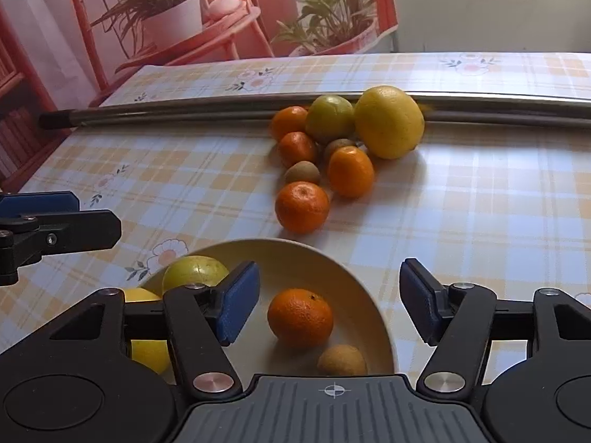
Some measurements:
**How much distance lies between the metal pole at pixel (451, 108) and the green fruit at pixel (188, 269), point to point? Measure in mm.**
About 250 mm apart.

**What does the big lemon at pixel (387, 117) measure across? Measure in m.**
Somewhere near 0.053 m.

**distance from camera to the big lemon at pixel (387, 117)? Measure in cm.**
Its depth is about 30.2 cm.

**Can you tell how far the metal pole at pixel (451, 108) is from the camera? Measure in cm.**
Roughly 33.3 cm from the viewpoint.

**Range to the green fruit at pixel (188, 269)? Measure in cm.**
Roughly 22.8 cm.

